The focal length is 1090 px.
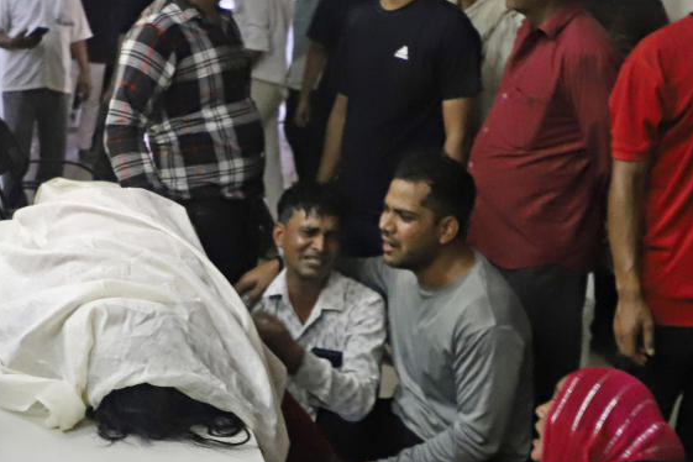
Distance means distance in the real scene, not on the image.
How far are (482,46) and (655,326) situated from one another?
1277mm

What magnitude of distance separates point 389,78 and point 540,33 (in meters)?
0.46

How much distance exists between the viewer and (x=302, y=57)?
524 cm

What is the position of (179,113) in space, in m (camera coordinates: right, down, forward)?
(-0.39, -0.27, 2.53)

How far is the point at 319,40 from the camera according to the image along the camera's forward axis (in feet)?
13.4

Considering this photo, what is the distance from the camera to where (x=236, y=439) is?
1.58 m

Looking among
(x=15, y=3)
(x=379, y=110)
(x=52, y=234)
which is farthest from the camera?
(x=15, y=3)

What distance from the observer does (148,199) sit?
2.04 metres

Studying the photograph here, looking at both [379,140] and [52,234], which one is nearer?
[52,234]

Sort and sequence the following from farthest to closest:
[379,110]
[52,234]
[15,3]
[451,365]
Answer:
[15,3]
[379,110]
[451,365]
[52,234]

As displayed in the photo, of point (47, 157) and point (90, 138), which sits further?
point (90, 138)

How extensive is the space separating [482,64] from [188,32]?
1.07 m

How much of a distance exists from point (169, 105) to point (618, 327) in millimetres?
1119

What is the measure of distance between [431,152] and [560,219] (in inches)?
15.3

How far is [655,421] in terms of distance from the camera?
1.89 metres

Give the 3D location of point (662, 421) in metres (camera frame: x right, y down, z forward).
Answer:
(0.56, 0.34, 1.94)

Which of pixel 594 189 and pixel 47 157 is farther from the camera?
pixel 47 157

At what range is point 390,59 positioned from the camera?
2882 mm

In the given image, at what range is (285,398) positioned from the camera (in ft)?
6.79

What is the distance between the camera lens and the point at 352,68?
299 centimetres

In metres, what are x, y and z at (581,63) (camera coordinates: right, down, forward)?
(0.52, -0.37, 2.45)

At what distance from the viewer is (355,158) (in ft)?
9.77

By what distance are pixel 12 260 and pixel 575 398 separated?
979mm
